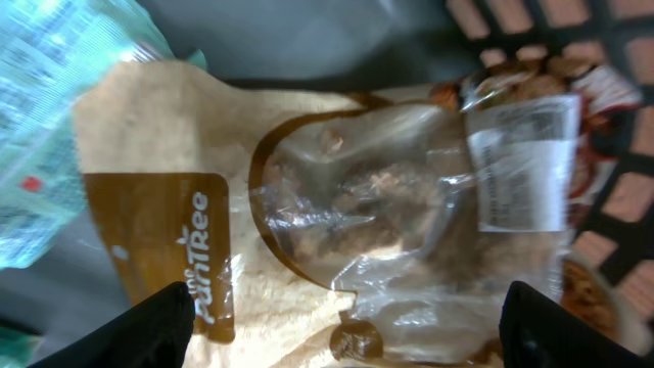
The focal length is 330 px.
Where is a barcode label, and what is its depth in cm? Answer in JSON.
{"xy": [523, 133], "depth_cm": 11.8}
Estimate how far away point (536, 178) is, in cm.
11.9
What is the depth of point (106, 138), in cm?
13.1
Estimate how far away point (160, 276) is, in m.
0.130
